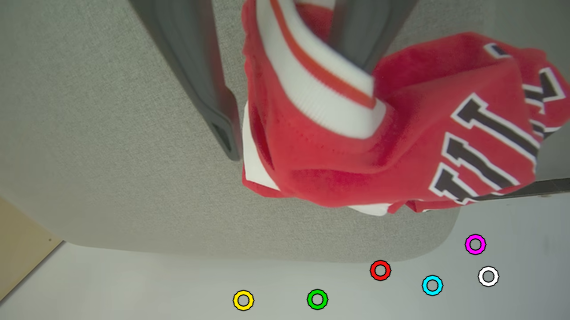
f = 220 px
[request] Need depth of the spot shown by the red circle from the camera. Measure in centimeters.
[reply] 47cm.
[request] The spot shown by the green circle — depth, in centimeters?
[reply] Around 44cm.
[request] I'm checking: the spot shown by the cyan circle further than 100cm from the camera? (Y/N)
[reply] N
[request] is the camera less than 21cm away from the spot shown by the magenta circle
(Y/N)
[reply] N
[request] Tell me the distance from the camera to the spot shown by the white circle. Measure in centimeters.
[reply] About 40cm from the camera.
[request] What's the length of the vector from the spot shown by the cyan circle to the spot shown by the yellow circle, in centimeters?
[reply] Close to 39cm.
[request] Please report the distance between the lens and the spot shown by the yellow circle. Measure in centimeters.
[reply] I'd say 47cm.
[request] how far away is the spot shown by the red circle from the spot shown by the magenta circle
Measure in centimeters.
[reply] About 21cm apart.
